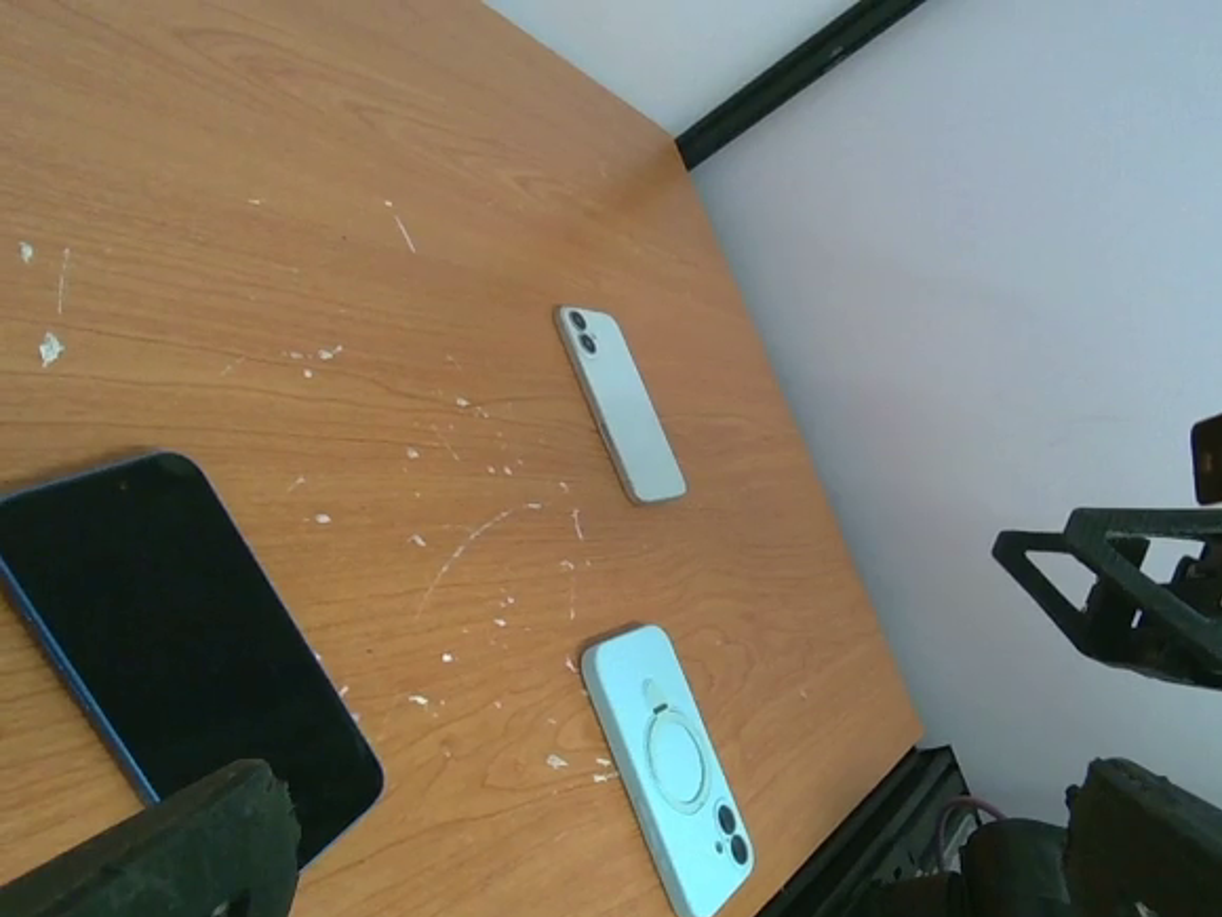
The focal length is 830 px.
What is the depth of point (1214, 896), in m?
0.068
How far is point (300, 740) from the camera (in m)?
0.286
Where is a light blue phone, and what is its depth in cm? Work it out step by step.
Position in the image: (654, 726)
Opposite edges: (618, 635), (723, 902)
Size in pixels = √((723 - 618)² + (902 - 635)²) = 287 px
Physical size ≈ 15.1 cm
Distance = focal length × physical size / size in pixels = 830 × 15.1 / 287 = 43.7 cm
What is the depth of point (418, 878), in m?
0.308
